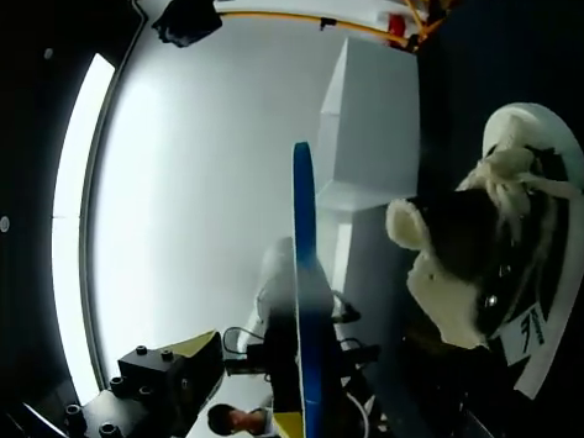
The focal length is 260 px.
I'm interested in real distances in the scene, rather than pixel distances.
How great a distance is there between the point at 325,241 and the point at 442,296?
1.460m

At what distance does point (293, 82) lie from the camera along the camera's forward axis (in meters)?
1.622

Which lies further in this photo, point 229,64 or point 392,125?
point 229,64

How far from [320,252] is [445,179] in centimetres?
133.4

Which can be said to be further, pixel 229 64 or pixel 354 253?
pixel 229 64

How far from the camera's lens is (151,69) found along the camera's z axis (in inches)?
63.36

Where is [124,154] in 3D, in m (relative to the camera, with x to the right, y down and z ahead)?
(-1.237, -0.497, 1.595)

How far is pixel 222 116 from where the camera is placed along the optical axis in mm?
1607

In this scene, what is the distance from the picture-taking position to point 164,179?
1.595 m

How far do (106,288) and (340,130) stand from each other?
203.6cm

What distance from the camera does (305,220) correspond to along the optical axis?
0.100 meters

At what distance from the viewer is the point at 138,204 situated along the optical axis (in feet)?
5.223

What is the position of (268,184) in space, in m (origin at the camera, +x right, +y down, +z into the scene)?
(-0.147, -0.216, 1.612)

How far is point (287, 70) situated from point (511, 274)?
1.867 m

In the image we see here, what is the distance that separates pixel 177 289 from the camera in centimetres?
159.5

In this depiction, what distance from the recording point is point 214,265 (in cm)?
160.1

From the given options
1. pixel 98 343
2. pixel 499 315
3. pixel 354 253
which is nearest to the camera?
pixel 499 315

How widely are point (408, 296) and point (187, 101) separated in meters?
1.816

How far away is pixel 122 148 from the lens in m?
1.595

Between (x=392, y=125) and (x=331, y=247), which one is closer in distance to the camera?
(x=392, y=125)

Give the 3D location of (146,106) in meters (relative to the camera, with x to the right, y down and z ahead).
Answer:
(-1.091, -0.856, 1.601)

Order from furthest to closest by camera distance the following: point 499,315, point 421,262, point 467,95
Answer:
1. point 467,95
2. point 421,262
3. point 499,315

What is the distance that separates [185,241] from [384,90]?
4.981ft
